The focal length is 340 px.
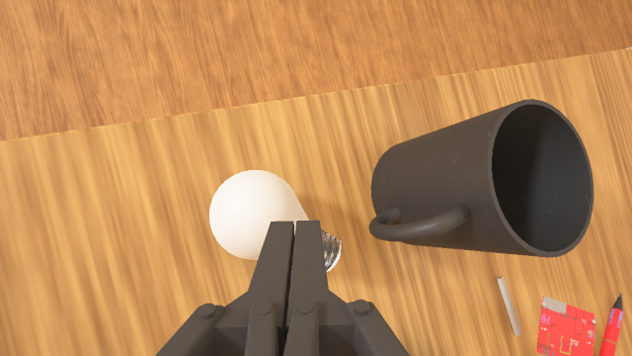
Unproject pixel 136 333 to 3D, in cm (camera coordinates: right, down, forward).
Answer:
(-10.6, 9.2, 19.8)

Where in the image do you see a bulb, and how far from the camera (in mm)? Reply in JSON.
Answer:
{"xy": [254, 213], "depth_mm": 180}

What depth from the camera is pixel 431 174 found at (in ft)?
0.69

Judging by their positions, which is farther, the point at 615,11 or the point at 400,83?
the point at 615,11

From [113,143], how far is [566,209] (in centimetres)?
28.6

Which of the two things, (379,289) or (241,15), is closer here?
(379,289)

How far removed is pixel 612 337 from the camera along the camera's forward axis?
0.36 m

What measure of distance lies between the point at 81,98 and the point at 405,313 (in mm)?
1011

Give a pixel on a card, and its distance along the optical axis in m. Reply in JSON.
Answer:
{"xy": [565, 329], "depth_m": 0.342}

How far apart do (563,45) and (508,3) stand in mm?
435

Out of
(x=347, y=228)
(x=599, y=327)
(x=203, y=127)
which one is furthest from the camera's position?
(x=599, y=327)

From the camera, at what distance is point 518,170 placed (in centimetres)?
24.6

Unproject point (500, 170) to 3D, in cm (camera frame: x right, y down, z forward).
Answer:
(14.2, -0.6, 26.0)

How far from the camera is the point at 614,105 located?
1.415ft

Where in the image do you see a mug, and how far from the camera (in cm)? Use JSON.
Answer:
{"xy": [461, 178], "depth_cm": 18.8}

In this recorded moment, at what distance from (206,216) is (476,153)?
0.17 m

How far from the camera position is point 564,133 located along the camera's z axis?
0.686ft

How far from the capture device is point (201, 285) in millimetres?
215

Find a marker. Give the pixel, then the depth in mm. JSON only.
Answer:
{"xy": [612, 328], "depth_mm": 360}

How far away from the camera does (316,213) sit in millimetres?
252

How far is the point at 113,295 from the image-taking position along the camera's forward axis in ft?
0.64
